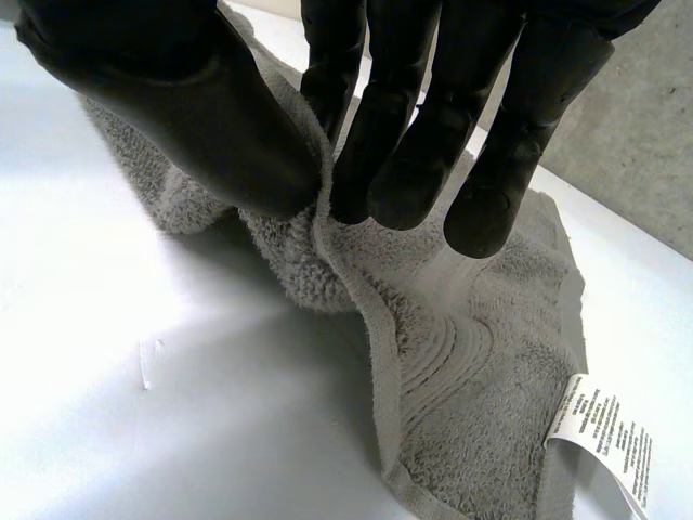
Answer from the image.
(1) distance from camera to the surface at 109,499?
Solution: It's about 11.4 cm away.
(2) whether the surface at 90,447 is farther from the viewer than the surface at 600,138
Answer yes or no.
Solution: No
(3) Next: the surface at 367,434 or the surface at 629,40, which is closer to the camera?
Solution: The surface at 367,434 is closer.
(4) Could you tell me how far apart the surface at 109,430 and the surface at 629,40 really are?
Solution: Best guess: 67.2 cm.
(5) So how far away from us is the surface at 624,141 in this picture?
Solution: It's about 54.9 cm away.
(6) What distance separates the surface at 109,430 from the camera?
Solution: Depth: 12.7 cm.
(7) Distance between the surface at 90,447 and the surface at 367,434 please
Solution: They're about 8.8 cm apart.
